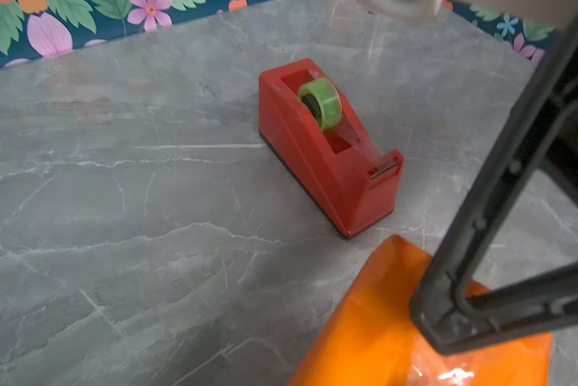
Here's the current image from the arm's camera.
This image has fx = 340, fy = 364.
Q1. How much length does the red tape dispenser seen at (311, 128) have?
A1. 164mm.

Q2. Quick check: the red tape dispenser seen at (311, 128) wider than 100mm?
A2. No.

